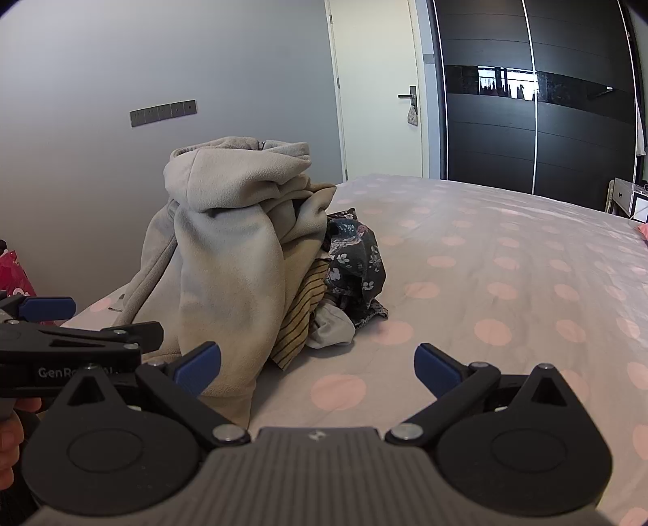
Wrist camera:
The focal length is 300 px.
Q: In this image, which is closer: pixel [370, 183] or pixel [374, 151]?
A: Pixel [370, 183].
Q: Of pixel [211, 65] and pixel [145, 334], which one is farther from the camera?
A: Pixel [211, 65].
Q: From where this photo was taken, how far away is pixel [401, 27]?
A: 1.77 metres.
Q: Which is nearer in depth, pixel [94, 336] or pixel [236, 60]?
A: Pixel [94, 336].
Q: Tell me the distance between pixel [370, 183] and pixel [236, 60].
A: 1.23 metres.
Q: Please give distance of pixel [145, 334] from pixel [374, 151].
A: 2.66 metres.
